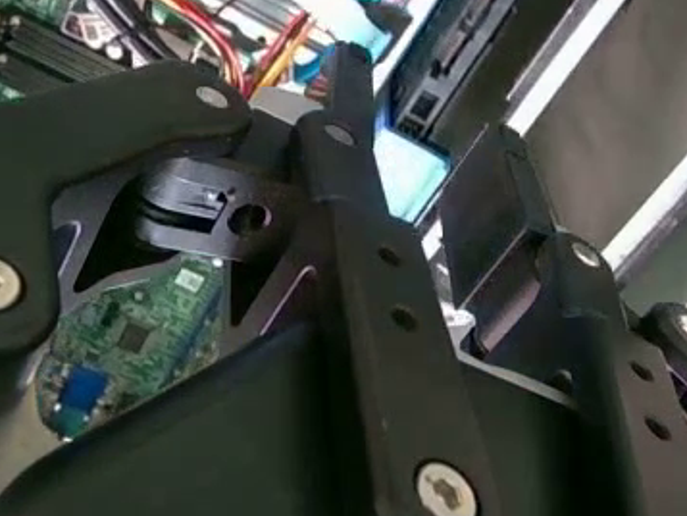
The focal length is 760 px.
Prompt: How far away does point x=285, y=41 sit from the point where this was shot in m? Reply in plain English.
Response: It's roughly 0.277 m from the lens.

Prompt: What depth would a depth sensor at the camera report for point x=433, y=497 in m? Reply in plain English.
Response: 0.067 m from the camera.

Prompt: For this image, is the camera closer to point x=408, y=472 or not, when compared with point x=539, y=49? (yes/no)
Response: Yes.

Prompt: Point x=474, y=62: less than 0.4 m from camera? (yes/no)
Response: Yes.

